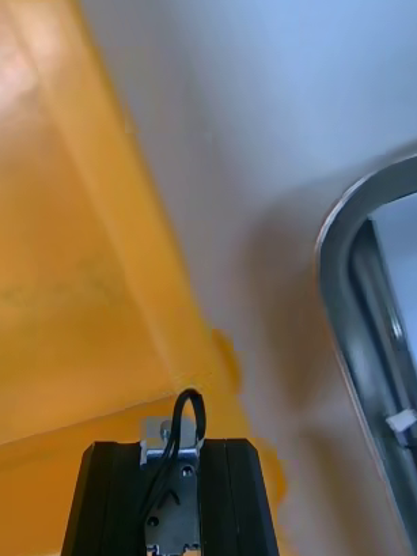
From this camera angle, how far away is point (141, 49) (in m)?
0.187

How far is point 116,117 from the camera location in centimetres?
13.3

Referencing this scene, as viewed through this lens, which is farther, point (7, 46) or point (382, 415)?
point (382, 415)

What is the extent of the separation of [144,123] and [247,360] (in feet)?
0.362

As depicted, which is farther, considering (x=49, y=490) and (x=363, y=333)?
(x=49, y=490)

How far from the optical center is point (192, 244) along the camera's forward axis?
217 mm

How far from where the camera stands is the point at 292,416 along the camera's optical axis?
250 mm

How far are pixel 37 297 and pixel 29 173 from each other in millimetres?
54

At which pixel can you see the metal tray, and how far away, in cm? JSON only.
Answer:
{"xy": [370, 329], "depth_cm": 21.2}

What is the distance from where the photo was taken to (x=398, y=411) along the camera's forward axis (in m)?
0.218

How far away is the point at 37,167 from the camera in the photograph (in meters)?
0.203

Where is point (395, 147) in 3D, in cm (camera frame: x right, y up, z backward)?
(7.1, 4.9, -20.1)

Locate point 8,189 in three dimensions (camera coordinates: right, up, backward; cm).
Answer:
(-8.0, 3.5, -20.7)

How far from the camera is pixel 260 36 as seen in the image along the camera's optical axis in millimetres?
185

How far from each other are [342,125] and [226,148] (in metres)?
0.044

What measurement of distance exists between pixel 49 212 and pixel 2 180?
0.90 inches

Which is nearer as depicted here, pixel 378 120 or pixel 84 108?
pixel 84 108

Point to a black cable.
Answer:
(175, 435)

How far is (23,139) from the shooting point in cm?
19.9
